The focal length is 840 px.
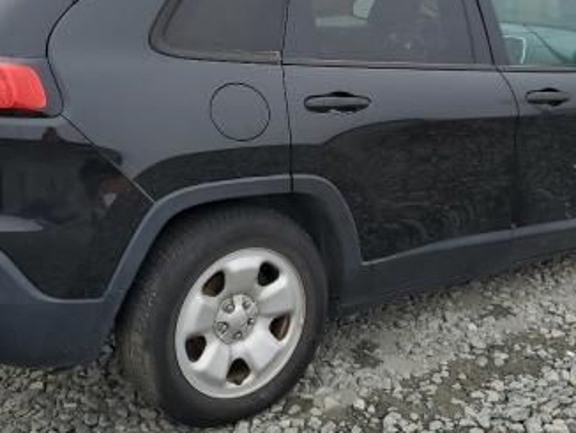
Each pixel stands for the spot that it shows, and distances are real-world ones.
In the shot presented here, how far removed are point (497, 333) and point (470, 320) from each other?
149mm

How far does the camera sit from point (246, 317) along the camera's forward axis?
9.63 ft

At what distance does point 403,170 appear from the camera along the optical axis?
313cm

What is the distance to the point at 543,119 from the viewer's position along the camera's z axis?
137 inches

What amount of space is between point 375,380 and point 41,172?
5.06 feet

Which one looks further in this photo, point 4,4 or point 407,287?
point 407,287

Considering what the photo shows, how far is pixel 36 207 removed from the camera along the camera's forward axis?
252 centimetres

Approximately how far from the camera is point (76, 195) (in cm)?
254

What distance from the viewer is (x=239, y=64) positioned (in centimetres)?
277

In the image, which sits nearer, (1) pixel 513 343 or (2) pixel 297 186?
(2) pixel 297 186

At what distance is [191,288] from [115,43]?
820 mm

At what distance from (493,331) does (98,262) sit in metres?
1.84

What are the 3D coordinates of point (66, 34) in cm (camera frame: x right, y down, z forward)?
(-67, -55, 254)

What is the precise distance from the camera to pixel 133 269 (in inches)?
105

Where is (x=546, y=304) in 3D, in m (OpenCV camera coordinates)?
(1.18, 0.40, 3.89)

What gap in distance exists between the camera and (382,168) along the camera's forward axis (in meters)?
3.07

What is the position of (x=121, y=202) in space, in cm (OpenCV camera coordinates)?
(-51, -4, 259)

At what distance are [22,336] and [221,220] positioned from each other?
0.71 meters

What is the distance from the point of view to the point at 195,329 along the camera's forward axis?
9.30ft

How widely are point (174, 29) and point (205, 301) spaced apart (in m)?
0.90
